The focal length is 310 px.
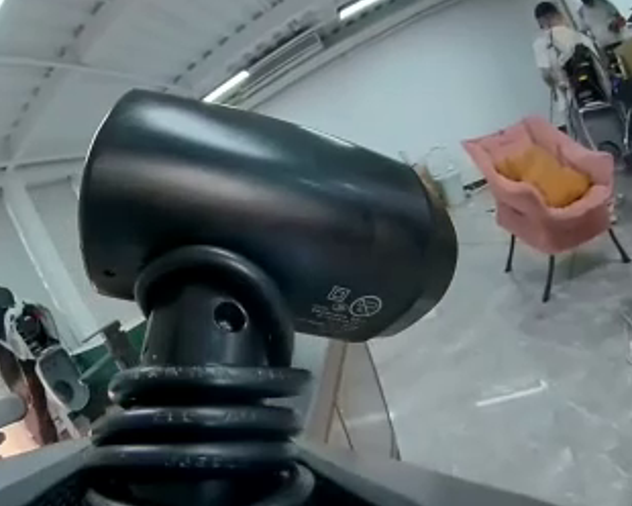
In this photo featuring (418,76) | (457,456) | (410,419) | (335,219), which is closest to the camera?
(335,219)

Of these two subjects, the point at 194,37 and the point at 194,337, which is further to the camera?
the point at 194,37

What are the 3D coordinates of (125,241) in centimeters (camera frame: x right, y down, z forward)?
(-6.0, -0.5, 8.5)

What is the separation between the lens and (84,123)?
2.799 meters

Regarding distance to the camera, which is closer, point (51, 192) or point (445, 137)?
point (51, 192)

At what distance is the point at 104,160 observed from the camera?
8.0 cm

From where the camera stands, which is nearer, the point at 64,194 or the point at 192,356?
the point at 192,356

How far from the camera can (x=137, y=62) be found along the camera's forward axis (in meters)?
2.587

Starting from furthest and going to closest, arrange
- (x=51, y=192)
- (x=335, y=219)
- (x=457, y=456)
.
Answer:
1. (x=51, y=192)
2. (x=457, y=456)
3. (x=335, y=219)

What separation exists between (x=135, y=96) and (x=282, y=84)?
4881 mm

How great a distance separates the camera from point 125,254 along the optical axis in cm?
8.6

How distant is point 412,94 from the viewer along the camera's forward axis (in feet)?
14.045

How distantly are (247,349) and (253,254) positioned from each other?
0.031 metres

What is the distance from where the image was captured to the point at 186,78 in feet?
11.389

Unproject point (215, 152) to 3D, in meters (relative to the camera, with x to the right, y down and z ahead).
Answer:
(-0.031, -0.033, 0.095)

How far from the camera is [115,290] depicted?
0.091 m

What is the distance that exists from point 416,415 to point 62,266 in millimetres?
3483

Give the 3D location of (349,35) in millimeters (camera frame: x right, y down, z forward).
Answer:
(651, -2980, 4079)

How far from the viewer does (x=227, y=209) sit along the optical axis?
9.5 centimetres

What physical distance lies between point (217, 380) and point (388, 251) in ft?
0.249

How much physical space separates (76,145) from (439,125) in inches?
190.13

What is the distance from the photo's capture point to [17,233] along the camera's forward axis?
224.7cm

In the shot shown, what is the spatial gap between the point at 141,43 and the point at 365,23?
3.026 meters
